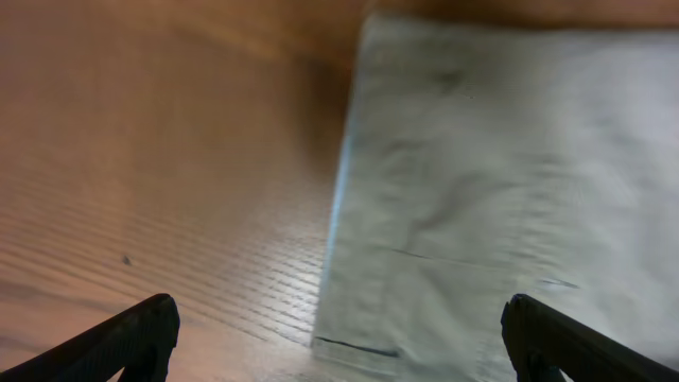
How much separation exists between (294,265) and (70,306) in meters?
0.158

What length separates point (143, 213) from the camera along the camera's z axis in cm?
22.3

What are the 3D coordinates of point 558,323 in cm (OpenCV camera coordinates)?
(4.8, 2.9, 7.6)

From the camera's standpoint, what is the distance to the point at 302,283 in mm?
221

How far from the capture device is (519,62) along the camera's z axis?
7.77 inches

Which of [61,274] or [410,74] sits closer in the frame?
[410,74]

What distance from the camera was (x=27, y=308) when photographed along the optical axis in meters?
0.235

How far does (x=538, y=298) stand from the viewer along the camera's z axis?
0.677 ft

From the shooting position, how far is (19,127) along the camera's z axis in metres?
0.222

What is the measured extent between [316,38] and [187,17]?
0.081 meters

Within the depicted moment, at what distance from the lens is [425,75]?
0.202 metres

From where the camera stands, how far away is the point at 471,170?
0.680ft

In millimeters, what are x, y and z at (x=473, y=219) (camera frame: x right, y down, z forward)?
(80, 16, 209)

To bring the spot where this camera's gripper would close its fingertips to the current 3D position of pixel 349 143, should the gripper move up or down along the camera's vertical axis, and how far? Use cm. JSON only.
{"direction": "up", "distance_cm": 6.3}

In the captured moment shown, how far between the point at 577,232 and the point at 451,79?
0.393 ft

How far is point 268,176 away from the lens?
0.215 metres

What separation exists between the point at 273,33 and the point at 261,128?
0.057 meters

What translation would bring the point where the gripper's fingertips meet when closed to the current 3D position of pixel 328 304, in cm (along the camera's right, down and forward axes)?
(-0.7, 3.8, 12.6)

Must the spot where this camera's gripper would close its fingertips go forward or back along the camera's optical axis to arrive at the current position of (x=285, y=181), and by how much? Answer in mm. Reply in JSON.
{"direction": "forward", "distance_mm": 120}

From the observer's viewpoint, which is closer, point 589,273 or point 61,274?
point 589,273

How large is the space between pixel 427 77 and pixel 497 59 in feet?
0.133

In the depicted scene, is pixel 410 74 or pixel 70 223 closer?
pixel 410 74

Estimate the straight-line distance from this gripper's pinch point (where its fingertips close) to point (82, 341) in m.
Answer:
0.058

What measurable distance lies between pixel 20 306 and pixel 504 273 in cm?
32.2

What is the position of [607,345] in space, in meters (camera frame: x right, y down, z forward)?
(0.052, 0.030, 0.067)
